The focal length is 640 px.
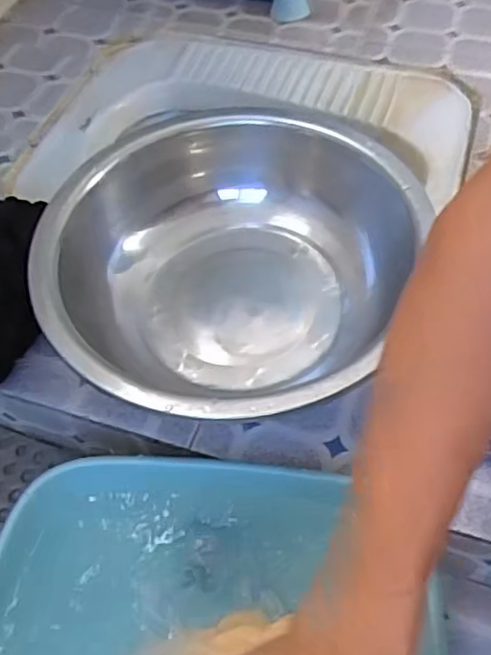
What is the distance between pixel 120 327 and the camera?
1.696 ft

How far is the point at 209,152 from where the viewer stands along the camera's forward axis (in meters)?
0.62

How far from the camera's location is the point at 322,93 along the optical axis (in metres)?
0.79

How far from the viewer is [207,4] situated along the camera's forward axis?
0.92m

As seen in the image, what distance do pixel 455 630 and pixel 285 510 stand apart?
186 mm

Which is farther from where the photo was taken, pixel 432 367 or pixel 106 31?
pixel 106 31

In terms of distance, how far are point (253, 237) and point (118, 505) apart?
29.3 centimetres

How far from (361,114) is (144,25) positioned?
35.1cm

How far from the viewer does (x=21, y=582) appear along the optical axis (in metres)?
0.48

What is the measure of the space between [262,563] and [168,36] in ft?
2.35

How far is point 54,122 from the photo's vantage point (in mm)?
803

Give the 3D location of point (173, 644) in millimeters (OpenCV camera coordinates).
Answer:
(-46, 204, 415)

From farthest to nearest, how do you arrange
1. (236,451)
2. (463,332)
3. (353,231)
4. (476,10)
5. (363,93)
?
(476,10) > (363,93) > (353,231) > (236,451) > (463,332)

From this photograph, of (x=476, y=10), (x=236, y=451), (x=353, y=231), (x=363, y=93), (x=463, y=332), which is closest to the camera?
(x=463, y=332)

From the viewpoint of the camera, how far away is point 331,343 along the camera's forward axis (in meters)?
0.57

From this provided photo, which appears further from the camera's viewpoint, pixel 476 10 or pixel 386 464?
pixel 476 10

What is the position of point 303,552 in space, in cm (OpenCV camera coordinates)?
(4.4, 17.2, 48.8)

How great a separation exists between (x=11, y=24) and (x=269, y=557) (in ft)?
2.69

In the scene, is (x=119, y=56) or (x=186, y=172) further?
(x=119, y=56)

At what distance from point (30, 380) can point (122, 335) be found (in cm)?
11.3

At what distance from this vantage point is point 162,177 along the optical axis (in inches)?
24.43

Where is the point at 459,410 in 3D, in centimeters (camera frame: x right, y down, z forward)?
(10.3, 4.0, 30.3)

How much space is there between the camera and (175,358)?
1.880ft
